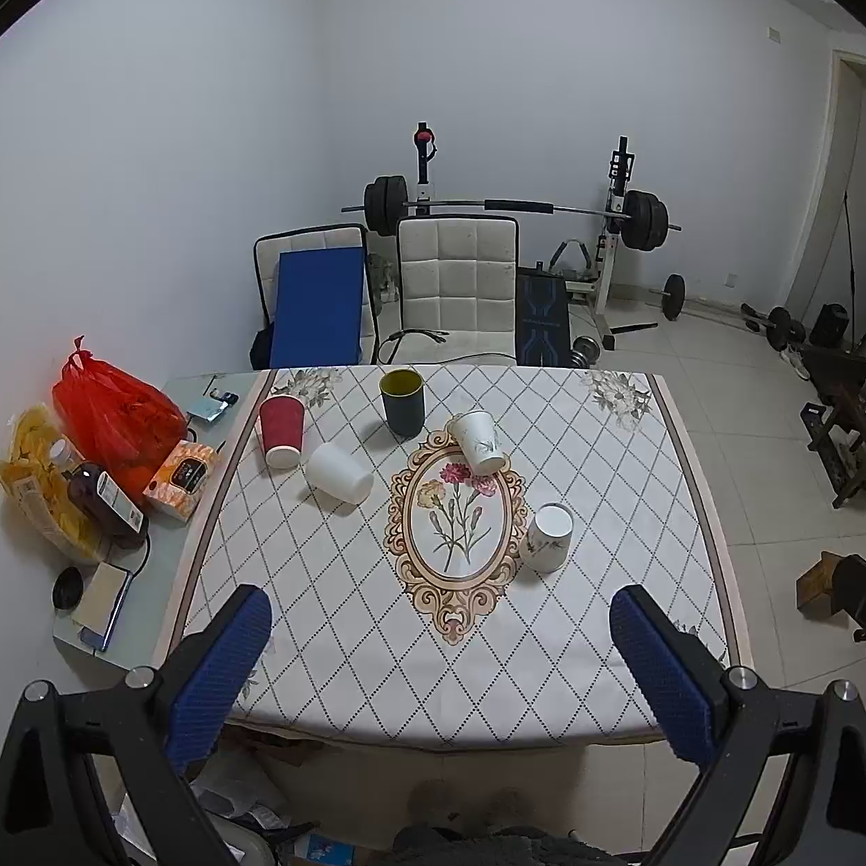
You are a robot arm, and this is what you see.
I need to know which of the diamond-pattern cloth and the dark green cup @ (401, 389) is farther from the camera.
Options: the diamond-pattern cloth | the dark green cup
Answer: the dark green cup
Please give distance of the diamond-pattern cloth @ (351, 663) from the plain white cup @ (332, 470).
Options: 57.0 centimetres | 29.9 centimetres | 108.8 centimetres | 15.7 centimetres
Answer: 29.9 centimetres
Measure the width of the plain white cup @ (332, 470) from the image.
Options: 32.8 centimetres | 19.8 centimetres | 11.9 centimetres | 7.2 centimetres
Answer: 7.2 centimetres
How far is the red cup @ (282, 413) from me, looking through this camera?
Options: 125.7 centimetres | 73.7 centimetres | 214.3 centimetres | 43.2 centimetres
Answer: 73.7 centimetres
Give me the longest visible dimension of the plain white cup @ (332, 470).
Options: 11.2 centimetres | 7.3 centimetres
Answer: 11.2 centimetres
